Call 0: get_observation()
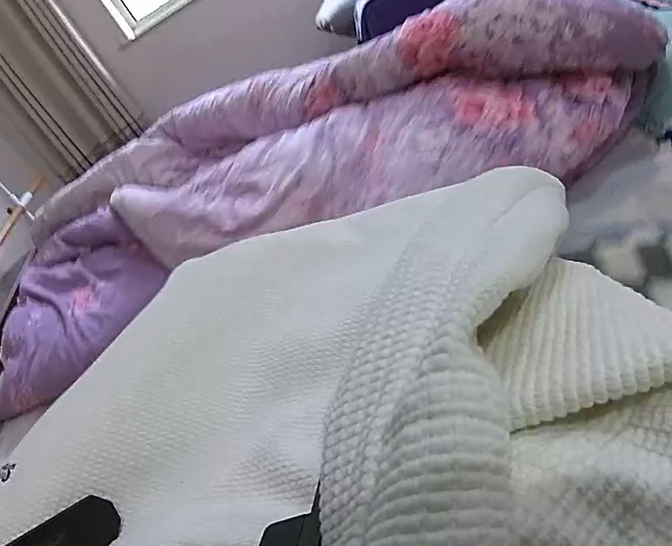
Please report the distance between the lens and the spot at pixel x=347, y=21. 7.1 feet
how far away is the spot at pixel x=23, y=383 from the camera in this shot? 3.3 feet
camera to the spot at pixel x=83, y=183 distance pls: 4.5 feet
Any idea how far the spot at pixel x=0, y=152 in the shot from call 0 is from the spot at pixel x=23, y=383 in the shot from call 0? 8.6 feet
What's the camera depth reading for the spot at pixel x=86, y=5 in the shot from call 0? 8.6 feet
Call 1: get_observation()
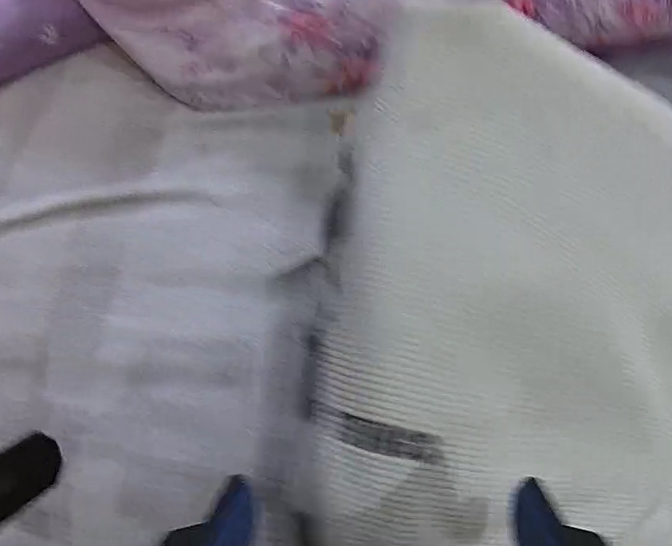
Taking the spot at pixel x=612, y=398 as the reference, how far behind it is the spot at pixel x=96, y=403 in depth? 0.7 feet
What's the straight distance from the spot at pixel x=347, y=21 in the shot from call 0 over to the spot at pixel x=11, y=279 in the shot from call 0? 7.2 feet
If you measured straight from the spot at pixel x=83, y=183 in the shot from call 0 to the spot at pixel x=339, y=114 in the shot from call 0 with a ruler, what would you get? 3.1 feet
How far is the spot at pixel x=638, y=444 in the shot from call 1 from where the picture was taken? 0.6 feet
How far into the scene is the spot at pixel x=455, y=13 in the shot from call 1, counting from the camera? 0.7 feet
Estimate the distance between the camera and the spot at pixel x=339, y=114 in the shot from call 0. 2.9 feet
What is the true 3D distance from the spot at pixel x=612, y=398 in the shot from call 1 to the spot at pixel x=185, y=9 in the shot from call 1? 2.1 feet
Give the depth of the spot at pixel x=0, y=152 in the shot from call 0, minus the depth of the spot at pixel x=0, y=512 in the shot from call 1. 8.8 feet
